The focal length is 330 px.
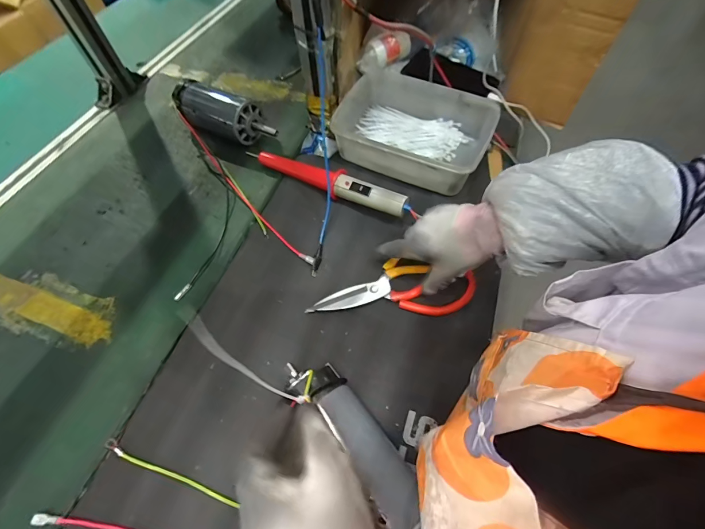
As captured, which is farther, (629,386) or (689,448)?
(629,386)

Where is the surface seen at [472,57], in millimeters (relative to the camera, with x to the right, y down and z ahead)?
(222, -380, 612)

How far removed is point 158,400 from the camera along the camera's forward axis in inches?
13.99

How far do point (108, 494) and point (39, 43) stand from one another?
1.20m

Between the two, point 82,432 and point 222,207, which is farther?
point 222,207

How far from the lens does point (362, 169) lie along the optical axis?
20.67 inches

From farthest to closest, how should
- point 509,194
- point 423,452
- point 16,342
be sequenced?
point 16,342 → point 509,194 → point 423,452

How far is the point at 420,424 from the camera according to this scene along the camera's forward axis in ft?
1.13

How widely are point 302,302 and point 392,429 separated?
0.18 m

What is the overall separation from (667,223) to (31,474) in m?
0.63

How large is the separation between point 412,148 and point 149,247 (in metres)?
0.42

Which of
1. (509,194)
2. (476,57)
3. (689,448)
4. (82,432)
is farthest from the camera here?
(476,57)

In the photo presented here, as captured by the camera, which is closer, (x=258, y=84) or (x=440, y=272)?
(x=440, y=272)

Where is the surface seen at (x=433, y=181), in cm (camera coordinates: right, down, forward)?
(11.6, -11.9, 47.6)

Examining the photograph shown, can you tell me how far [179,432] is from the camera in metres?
0.34

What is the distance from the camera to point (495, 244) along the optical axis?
1.031 feet

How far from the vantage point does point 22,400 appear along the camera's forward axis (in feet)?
1.24

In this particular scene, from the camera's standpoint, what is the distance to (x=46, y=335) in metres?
0.41

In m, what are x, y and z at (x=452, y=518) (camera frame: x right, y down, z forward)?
(0.057, 0.146, 0.191)

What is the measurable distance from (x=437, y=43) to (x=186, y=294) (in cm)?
60.3

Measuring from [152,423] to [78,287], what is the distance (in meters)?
0.23

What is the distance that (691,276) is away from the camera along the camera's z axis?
0.22 metres

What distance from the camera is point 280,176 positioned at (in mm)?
514
